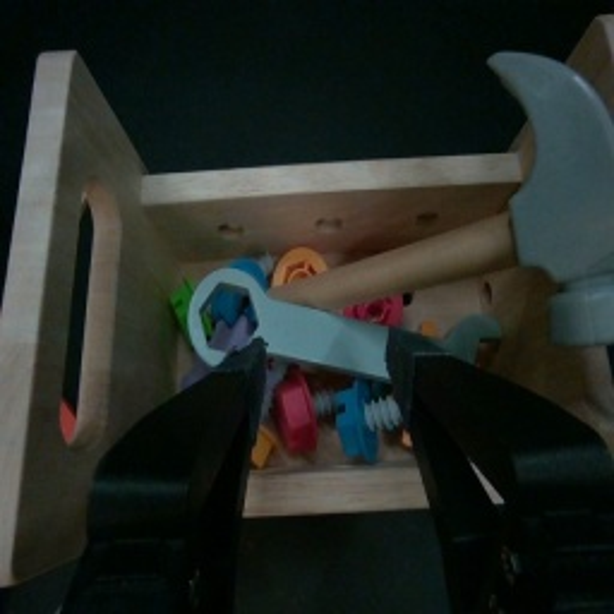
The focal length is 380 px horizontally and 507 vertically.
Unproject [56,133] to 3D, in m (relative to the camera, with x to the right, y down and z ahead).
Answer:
(-0.102, -0.052, 0.151)

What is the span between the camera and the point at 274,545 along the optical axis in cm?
24.0

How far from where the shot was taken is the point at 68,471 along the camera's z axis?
14.1 centimetres

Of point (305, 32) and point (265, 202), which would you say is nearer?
point (265, 202)

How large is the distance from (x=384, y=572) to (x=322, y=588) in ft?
0.131

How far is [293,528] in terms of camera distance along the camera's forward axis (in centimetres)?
24.3

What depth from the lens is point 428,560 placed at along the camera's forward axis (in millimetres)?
237

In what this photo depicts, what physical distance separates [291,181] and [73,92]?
0.349 ft

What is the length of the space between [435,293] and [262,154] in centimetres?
15.7

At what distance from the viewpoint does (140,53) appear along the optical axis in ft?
1.089

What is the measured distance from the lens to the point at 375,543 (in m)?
0.240

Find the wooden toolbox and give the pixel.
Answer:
[85, 291]

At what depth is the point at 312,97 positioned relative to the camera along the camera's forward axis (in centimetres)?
31.7

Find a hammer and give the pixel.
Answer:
(557, 181)

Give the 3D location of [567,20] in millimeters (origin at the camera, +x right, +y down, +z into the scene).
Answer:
(230, -190, 332)

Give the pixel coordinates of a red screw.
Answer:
[301,416]

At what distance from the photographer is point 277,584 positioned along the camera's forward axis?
0.235 m

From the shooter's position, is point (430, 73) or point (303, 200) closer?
point (303, 200)

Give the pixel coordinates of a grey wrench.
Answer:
(301, 334)

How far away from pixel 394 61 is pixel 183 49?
0.186 m
